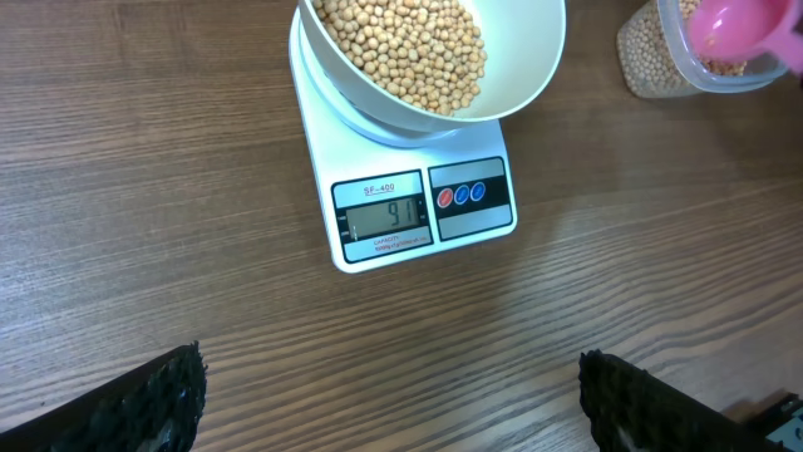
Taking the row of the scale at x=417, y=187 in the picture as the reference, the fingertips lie below it.
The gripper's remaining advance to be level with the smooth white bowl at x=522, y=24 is 240 mm.
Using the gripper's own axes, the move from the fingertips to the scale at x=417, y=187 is 10 mm right, 32 mm down and 205 mm forward.
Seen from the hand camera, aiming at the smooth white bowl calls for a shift up.
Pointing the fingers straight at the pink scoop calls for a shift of 299 mm right and 72 mm up.
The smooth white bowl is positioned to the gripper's right.
